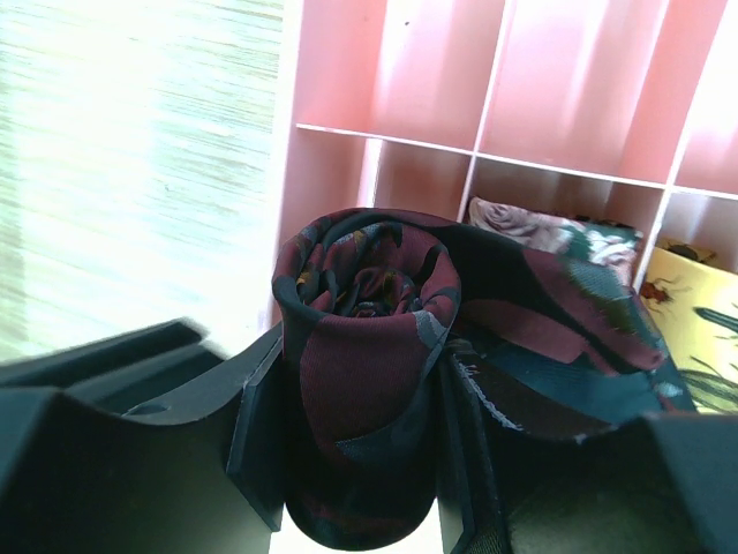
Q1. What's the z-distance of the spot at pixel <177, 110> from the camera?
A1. 24.5cm

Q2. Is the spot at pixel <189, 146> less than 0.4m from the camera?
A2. yes

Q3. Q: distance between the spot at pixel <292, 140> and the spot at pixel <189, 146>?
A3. 12.6cm

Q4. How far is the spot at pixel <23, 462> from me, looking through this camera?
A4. 3.4cm

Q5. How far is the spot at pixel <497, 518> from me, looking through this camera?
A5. 7.0cm

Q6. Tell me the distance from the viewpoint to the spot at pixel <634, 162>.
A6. 17.7cm

